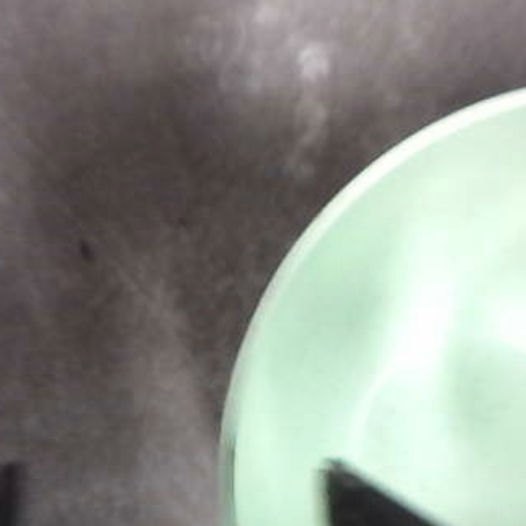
the green bowl at pixel <471, 368> lateral side:
right
the green bowl at pixel <471, 368> camera distance (cm):
20
